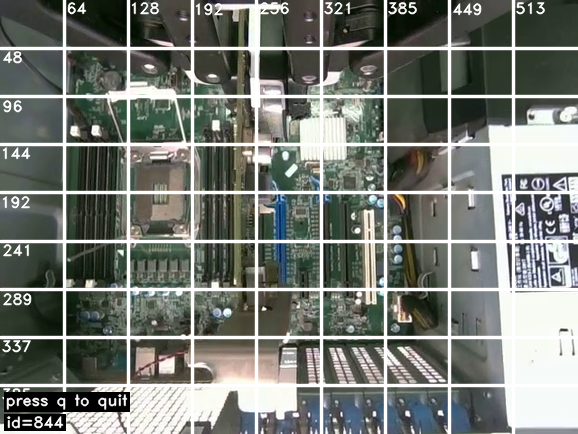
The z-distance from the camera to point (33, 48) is 30 centimetres.
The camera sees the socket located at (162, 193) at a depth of 34 centimetres.
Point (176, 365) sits 31 centimetres from the camera.
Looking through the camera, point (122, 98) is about 31 centimetres away.
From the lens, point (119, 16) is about 9 centimetres away.
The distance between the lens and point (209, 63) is 10 centimetres.
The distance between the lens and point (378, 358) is 29 centimetres.
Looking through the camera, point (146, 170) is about 34 centimetres away.
